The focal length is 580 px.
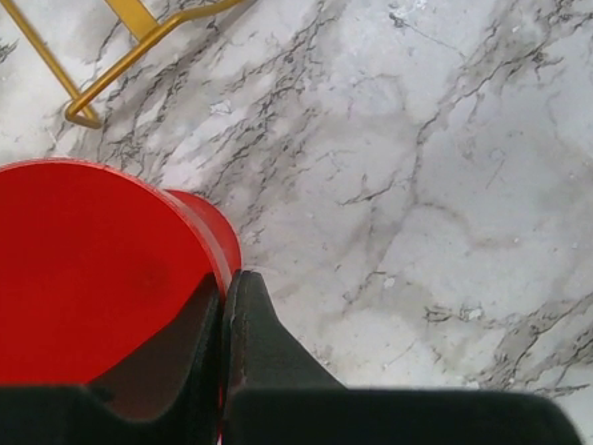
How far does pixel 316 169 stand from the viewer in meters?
0.30

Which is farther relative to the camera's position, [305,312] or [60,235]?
[305,312]

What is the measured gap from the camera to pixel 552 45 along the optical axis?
0.29 metres

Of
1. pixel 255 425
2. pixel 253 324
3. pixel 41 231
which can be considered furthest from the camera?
pixel 41 231

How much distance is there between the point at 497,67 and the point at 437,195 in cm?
7.0

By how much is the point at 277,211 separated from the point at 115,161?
0.294 feet

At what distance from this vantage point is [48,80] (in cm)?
29.6

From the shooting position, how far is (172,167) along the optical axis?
0.976 feet

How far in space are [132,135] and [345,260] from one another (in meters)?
0.13

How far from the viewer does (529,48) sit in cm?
29.2

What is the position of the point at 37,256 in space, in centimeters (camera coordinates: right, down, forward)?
(-7.8, 1.0, 17.0)

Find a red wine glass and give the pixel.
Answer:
(40,272)

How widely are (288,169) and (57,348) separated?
0.497 feet

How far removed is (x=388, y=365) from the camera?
300 millimetres

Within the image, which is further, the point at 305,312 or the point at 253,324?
the point at 305,312

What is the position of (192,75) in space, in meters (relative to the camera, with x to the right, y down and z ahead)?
(-0.054, -0.076, 0.295)

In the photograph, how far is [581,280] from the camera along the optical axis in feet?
0.97

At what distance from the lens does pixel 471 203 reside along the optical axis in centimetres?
29.6
